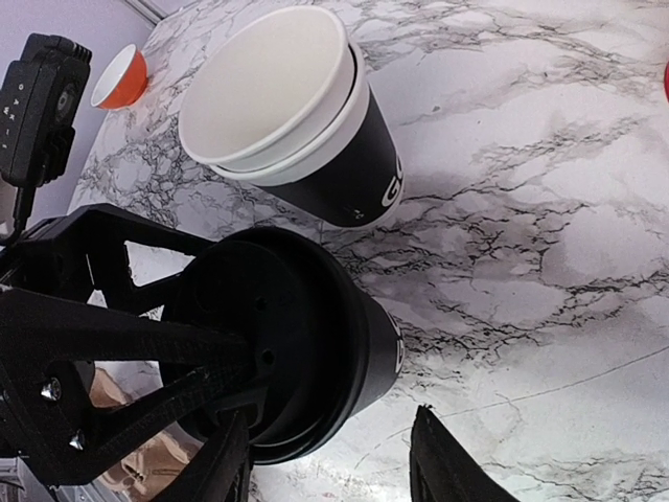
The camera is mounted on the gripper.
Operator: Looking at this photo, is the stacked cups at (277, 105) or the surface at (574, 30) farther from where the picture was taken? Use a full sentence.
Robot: Between the stacked cups at (277, 105) and the surface at (574, 30), the greater distance from the camera belongs to the surface at (574, 30).
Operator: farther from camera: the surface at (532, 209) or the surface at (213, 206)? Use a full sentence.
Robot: Out of the surface at (532, 209) and the surface at (213, 206), the one further from the camera is the surface at (213, 206).
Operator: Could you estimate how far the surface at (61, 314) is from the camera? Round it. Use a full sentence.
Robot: The camera is separated from the surface at (61, 314) by 8 centimeters.
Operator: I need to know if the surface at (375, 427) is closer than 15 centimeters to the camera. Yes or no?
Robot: no
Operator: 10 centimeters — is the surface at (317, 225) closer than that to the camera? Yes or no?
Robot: no
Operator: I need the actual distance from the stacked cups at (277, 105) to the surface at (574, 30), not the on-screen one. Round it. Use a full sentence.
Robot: Measured in 3D, the distance from the stacked cups at (277, 105) to the surface at (574, 30) is 25 centimeters.
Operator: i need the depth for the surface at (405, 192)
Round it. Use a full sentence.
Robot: The surface at (405, 192) has a depth from the camera of 23 centimeters.
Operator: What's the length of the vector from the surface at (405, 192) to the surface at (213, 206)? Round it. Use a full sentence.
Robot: The vector from the surface at (405, 192) to the surface at (213, 206) has a length of 18 centimeters.
